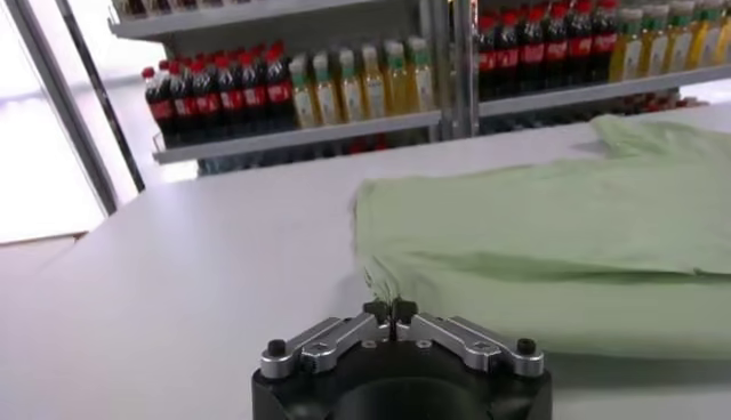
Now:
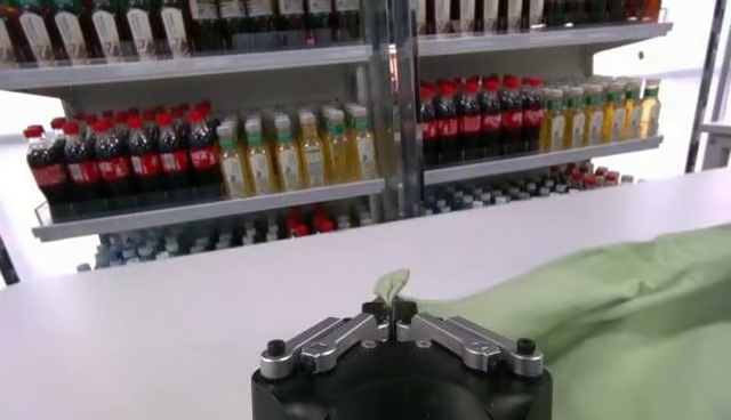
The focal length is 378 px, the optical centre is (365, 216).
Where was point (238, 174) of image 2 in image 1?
[307, 106]
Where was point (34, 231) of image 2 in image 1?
[154, 155]
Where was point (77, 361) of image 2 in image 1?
[201, 225]
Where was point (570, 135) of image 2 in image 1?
[647, 61]
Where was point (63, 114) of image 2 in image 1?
[165, 57]
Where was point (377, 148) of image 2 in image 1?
[437, 81]
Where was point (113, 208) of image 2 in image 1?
[209, 137]
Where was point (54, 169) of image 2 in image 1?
[164, 104]
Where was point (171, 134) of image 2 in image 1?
[252, 71]
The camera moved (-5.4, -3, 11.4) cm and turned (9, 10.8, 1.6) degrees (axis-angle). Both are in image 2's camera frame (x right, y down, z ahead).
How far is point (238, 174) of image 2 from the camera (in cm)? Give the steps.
Match in image 1: (307, 106)
Lens distortion: small
Without the rotation = (307, 106) rotated by (-9, -10.8, -1.6) degrees = (232, 167)
Shift in y = 167 − 174 = -7 px, too small to triangulate
Estimated depth ≈ 99.5 cm
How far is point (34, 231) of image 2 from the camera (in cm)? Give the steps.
Match in image 1: (154, 155)
Lens distortion: small
Without the rotation = (154, 155) rotated by (-9, -10.8, -1.6) degrees = (51, 219)
Shift in x = 51 − 34 = 17 px
Pixels from centre = 51 − 365 = -314 px
Depth = (focal length × move right − pixels from centre × move ahead) ÷ shift = (378 × (-5.4) − (-314) × 11.4) ÷ 17 = (-2041.2 − (-3579.6)) ÷ 17 = 1538.4 ÷ 17 = 90.5 cm
